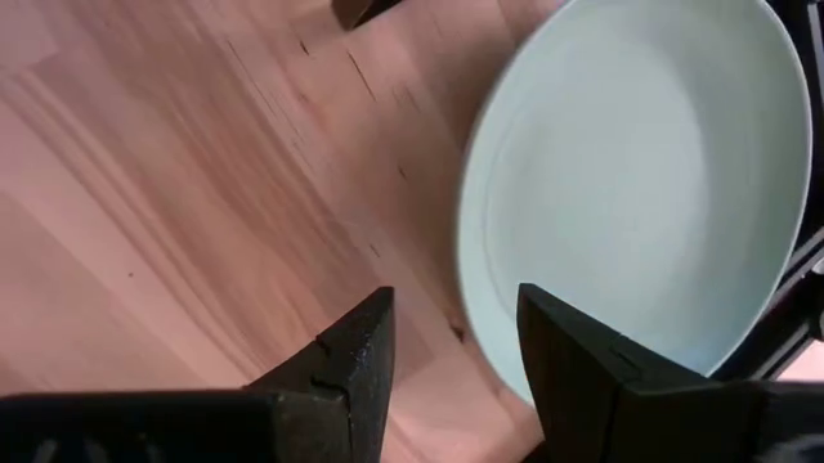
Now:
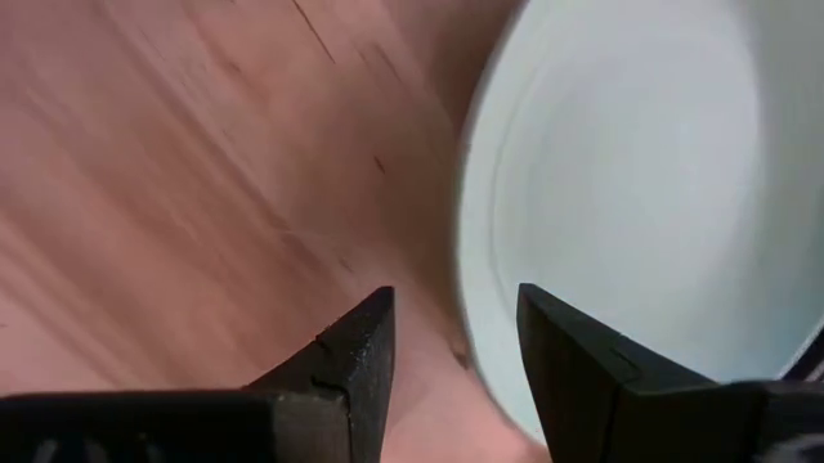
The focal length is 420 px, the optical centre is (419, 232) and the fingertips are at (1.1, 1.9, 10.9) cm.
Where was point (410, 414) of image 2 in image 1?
[417, 375]
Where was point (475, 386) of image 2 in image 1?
[472, 358]
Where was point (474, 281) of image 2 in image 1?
[470, 265]
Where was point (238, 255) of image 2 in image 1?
[297, 234]
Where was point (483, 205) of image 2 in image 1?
[479, 207]
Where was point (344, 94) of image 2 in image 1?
[380, 122]
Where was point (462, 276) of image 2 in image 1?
[461, 266]
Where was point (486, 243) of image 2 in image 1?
[480, 238]
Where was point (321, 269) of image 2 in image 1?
[356, 251]
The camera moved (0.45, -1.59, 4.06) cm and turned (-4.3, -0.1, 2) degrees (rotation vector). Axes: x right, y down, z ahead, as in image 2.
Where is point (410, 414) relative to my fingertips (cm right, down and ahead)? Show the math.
In image 1: (417, 375)
Lens distortion: small
Corrected for the turn = (417, 375) rotated by (4.3, 0.1, -2) degrees = (422, 341)
Disparity in y = 341 - 414 = -73 px
Pixels from centre = 341 - 232 = 109 px
Depth = (focal length * move down - pixels from centre * move ahead) / disparity = (420 * (-1.59) - 109 * 4.06) / (-73) = (-667.8 - 442.54) / (-73) = -1110.34 / (-73) = 15.2 cm
Right of the camera = (x - centre x) * depth / focal length = (410 - 419) * 15.2 / 420 = -0.3 cm
Down from the camera = (y - centre y) * depth / focal length = (414 - 232) * 15.2 / 420 = 6.6 cm
Offset = (right, down, depth) - fingertips = (-0.3, 6.6, 15.2) - (1.1, 1.9, 10.9) = (-1.4, 4.7, 4.3) cm
Between the fingers? no
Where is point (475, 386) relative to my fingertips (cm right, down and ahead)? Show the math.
In image 1: (472, 358)
Lens distortion: small
Corrected for the turn = (472, 358) rotated by (4.3, 0.1, -2) degrees = (475, 322)
Disparity in y = 322 - 386 = -64 px
Pixels from centre = 322 - 232 = 90 px
Depth = (focal length * move down - pixels from centre * move ahead) / disparity = (420 * (-1.59) - 90 * 4.06) / (-64) = (-667.8 - 365.4) / (-64) = -1033.2 / (-64) = 16.1 cm
Right of the camera = (x - centre x) * depth / focal length = (475 - 419) * 16.1 / 420 = 2.1 cm
Down from the camera = (y - centre y) * depth / focal length = (386 - 232) * 16.1 / 420 = 5.9 cm
Offset = (right, down, depth) - fingertips = (2.1, 5.9, 16.1) - (1.1, 1.9, 10.9) = (1.0, 4.0, 5.2) cm
Between the fingers? no
